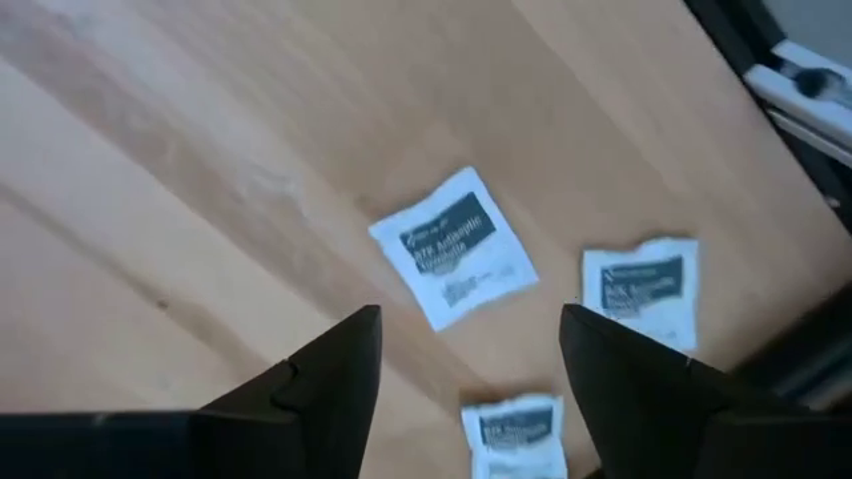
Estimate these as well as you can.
Question: What translation, in mm, carries the fingertip point onto the small white packet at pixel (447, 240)? Express it along the camera axes: x right, y down, z forward.
Answer: (-3, -20, 62)

Question: Output the position of the white sachet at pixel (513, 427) minus the position of the fingertips, along camera axes x right, y down, z forward, in mm.
Answer: (29, 68, 92)

